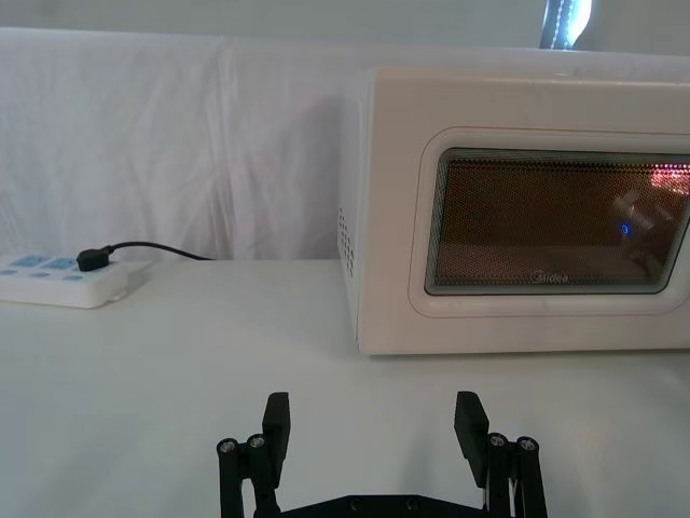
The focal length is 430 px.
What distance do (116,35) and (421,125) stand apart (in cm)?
49.8

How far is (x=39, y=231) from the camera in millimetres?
656

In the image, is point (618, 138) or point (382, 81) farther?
point (618, 138)

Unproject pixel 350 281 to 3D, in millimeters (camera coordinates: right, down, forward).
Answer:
(2, 23, 441)

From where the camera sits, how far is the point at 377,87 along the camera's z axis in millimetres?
296

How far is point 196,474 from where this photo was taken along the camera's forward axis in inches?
10.77

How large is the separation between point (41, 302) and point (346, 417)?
14.93 inches

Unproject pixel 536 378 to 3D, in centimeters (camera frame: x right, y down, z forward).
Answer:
(16.6, 10.6, 37.6)

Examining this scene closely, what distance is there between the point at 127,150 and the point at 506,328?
56.9cm

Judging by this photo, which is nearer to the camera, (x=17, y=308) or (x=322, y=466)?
(x=322, y=466)

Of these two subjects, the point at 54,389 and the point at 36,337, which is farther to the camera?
the point at 36,337

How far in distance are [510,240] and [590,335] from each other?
0.13 m

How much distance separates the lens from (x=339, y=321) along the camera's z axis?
18.40 inches

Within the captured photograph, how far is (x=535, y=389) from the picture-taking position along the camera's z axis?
361mm

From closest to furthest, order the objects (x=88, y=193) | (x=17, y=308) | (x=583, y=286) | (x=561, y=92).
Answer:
(x=561, y=92), (x=583, y=286), (x=17, y=308), (x=88, y=193)

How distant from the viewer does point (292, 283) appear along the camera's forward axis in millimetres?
557

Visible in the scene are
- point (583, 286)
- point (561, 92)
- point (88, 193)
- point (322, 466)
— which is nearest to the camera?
point (322, 466)

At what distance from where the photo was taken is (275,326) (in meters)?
0.45

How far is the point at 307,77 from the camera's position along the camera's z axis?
60.9cm

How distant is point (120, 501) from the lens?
25.4 cm

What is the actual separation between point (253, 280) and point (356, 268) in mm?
221

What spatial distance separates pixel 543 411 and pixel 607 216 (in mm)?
172

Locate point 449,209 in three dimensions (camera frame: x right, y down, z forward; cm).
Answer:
(8.0, -3.9, 34.2)
